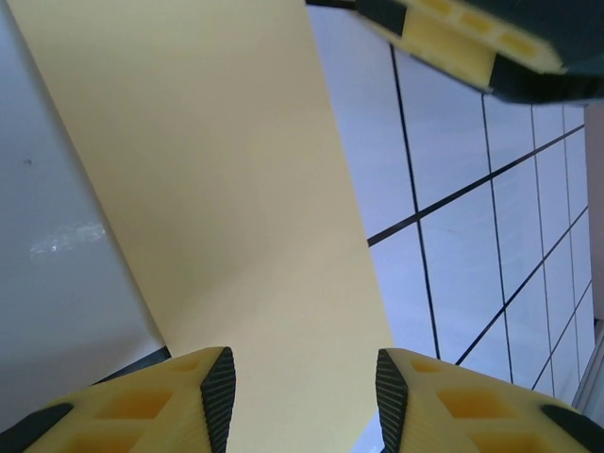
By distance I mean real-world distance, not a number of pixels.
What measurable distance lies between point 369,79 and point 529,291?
25.6 cm

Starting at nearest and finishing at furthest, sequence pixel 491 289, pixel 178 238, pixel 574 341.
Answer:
pixel 178 238
pixel 491 289
pixel 574 341

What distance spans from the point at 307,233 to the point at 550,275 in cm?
32.6

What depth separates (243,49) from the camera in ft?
0.396

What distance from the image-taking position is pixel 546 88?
0.140 m

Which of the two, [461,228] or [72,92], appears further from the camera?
[461,228]

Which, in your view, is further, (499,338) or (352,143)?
(499,338)

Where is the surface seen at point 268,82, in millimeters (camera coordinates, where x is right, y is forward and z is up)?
(-11, 128, 50)

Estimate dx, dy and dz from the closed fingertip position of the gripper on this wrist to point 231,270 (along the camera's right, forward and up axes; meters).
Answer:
(-0.023, 0.026, 0.021)

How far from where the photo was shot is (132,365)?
0.326ft

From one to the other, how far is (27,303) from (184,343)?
4.1 centimetres

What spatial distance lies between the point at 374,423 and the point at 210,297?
0.109 metres

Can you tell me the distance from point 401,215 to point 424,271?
37 millimetres

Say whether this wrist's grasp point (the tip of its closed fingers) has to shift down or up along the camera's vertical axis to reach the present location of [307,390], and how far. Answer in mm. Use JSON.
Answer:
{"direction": "down", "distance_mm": 28}

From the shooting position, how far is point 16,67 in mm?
82

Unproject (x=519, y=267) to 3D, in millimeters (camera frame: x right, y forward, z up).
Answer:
(177, 299, -31)

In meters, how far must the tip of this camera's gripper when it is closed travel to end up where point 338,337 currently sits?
0.063

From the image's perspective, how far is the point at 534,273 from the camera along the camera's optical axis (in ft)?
1.066

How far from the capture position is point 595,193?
1.647ft

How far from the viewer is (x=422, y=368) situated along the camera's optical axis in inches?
3.09

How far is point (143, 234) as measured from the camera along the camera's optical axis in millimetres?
101

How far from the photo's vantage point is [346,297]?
157 millimetres

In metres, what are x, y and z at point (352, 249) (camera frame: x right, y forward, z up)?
(0.022, 0.159, -0.009)

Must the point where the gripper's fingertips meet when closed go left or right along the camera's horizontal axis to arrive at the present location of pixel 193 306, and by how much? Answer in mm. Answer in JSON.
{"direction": "left", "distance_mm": 33}

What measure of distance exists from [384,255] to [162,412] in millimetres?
130

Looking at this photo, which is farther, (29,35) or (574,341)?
(574,341)

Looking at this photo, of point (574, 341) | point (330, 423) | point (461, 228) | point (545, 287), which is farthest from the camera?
point (574, 341)
